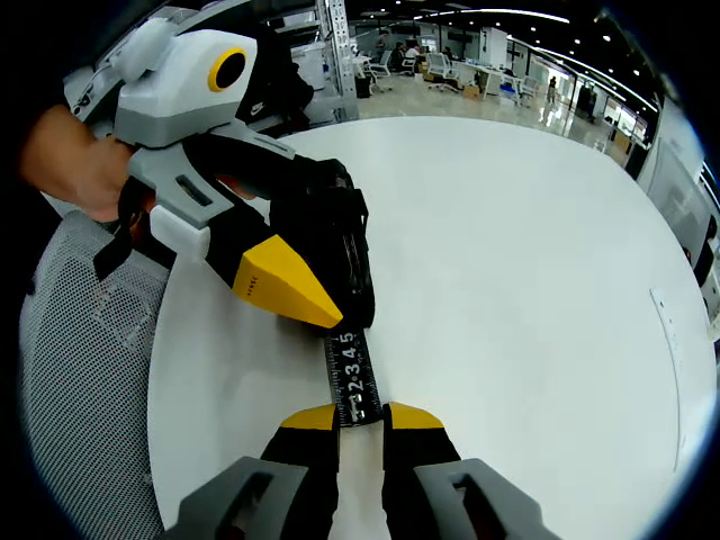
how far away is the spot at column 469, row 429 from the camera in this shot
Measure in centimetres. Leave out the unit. 11.1
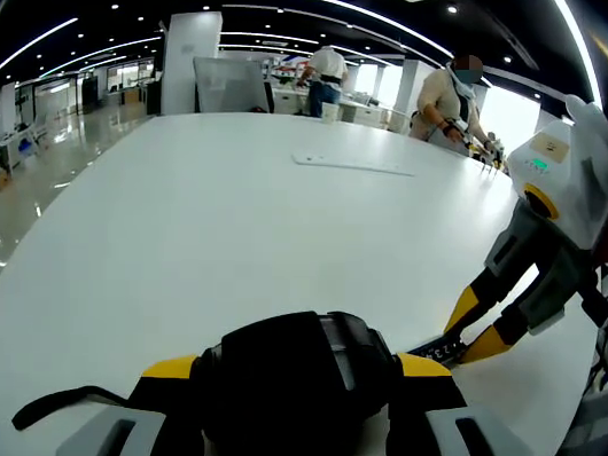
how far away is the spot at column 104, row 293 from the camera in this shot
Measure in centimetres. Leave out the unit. 15.5
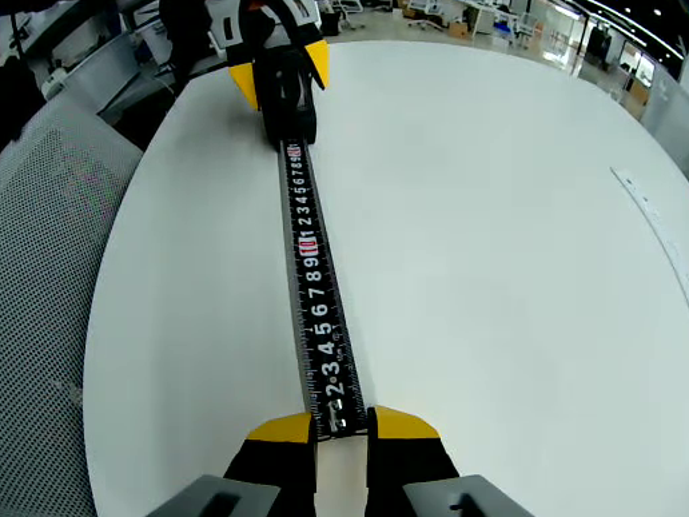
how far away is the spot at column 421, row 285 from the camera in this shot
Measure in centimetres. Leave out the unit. 15.5
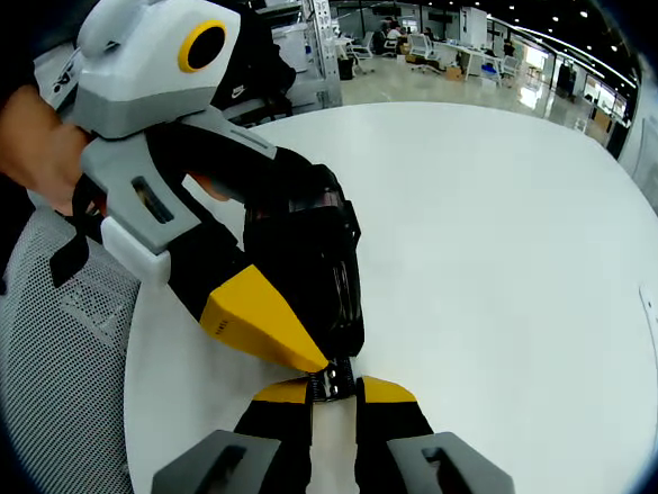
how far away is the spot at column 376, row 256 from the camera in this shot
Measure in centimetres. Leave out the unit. 16.7
